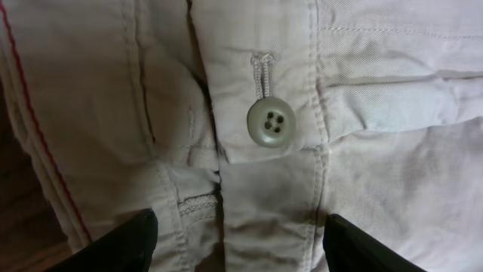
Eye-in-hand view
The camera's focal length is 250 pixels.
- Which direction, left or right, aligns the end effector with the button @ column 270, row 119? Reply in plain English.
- To center on the button @ column 270, row 119, the arm must translate right.
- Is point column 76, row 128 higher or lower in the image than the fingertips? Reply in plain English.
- In the image, point column 76, row 128 appears higher than the fingertips.
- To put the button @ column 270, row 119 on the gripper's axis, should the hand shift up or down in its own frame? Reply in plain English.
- In gripper coordinates, pointing straight at the button @ column 270, row 119 requires the gripper to move up.
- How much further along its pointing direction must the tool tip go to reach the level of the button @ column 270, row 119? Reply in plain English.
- Along the tool axis, the button @ column 270, row 119 sits beyond the tool tip by 0.8cm.
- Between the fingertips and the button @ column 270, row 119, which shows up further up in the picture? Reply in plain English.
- The button @ column 270, row 119 is further up in the picture.
